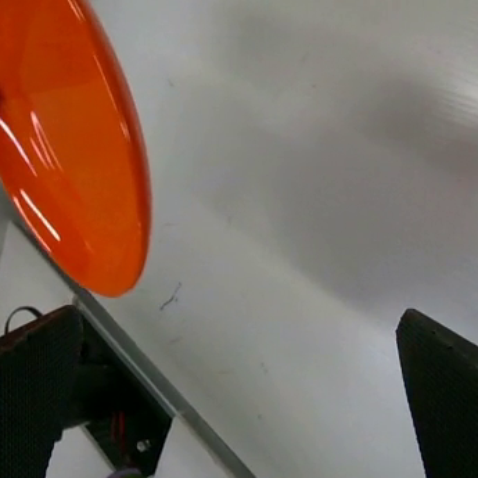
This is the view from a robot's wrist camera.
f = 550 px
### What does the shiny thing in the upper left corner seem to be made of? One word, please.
Plastic

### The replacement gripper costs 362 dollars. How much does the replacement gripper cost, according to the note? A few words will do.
362 dollars

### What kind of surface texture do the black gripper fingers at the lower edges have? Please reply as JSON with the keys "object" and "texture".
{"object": "black gripper fingers", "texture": "fine dotted or mesh-like"}

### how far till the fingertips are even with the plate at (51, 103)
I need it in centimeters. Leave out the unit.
11.7

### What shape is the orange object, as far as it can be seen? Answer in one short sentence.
It has a rounded, oval outline that is cut off by the edge of the photo.

